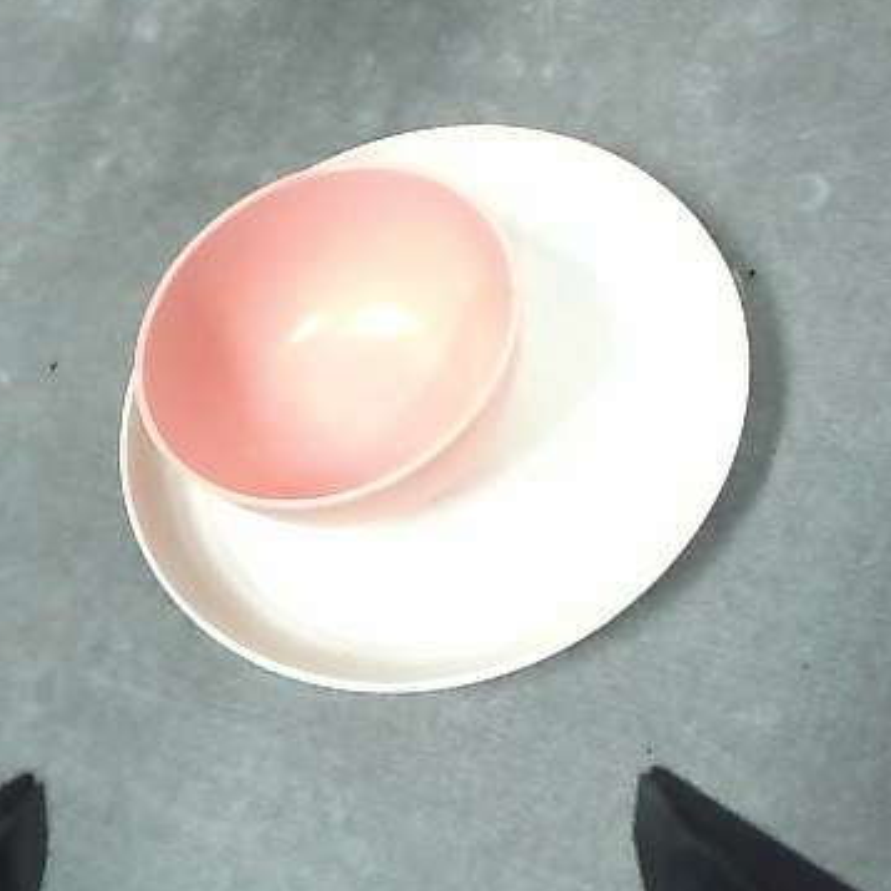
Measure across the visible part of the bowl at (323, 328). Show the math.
Physical size ~ 11.6 cm
Edges: (139, 366), (513, 303)
Apparent size = sqrt((513 - 139)**2 + (366 - 303)**2) = 379 px
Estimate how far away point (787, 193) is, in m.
0.373
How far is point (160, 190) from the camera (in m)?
0.459
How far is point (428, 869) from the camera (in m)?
0.320
